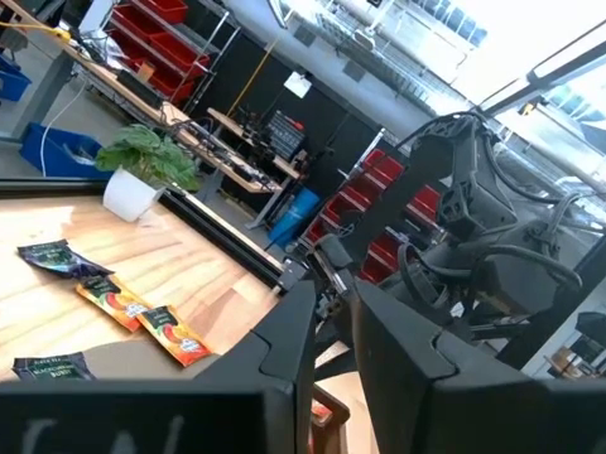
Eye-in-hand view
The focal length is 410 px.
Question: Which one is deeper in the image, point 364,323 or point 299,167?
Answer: point 299,167

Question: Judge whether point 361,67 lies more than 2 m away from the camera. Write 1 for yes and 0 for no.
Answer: 1

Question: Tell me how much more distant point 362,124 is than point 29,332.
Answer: about 4.33 m

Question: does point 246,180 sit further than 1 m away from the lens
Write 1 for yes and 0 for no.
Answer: 1

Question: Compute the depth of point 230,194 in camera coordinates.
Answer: about 4.35 m

